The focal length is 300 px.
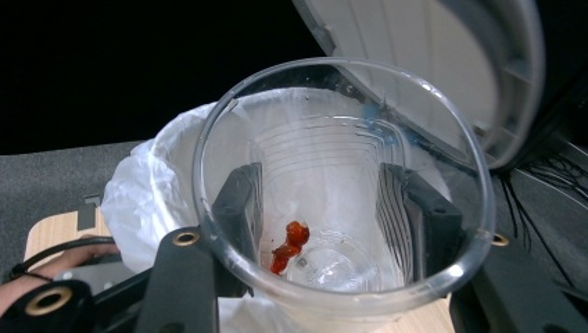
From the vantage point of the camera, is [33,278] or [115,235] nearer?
[115,235]

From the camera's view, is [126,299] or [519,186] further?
[519,186]

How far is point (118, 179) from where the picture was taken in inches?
8.86

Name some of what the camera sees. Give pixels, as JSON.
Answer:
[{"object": "clear plastic cup", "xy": [340, 201]}]

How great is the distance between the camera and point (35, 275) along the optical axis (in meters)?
0.252

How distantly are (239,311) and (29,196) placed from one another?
1.355 meters

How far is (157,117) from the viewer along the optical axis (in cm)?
124.8

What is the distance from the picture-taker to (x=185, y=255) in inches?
2.64

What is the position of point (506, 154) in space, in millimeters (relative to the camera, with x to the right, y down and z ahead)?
(117, -6, 165)

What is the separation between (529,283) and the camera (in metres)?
0.058

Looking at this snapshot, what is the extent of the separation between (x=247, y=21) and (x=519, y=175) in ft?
5.497

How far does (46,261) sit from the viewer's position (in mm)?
262

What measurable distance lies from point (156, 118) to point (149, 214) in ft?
3.911

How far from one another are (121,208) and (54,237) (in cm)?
28.2

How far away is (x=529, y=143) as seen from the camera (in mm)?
1478

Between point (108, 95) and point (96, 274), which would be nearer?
point (96, 274)

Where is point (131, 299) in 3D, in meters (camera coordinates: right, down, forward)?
(-0.036, 0.029, 0.066)

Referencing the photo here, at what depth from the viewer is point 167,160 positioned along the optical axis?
21.1cm
